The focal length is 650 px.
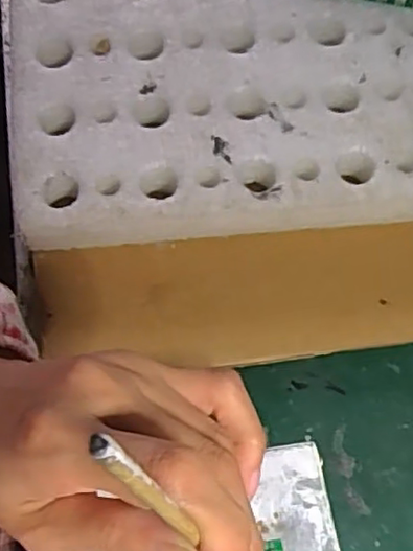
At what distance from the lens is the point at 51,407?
18.3 cm

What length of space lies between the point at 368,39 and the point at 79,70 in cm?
22.1

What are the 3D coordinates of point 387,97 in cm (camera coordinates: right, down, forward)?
(13.2, -12.8, 52.1)

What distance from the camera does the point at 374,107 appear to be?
51.7 cm

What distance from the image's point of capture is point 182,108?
19.93 inches

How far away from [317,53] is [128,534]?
0.44m

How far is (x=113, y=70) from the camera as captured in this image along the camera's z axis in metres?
0.52

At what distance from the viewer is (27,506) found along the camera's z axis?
0.20 m

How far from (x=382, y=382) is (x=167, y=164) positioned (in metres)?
0.22

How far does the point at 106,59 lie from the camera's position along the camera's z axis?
52.2 cm

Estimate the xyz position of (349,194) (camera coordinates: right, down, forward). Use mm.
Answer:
(100, -54, 488)

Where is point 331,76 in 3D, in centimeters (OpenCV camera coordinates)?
(9.2, -14.4, 52.4)

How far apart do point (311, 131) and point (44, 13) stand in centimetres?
22.8

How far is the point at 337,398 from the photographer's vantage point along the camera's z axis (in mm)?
461

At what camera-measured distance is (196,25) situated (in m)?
0.54

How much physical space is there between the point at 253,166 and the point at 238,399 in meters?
0.31

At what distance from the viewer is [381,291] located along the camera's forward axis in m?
0.48

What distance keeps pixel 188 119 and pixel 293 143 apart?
0.08 metres
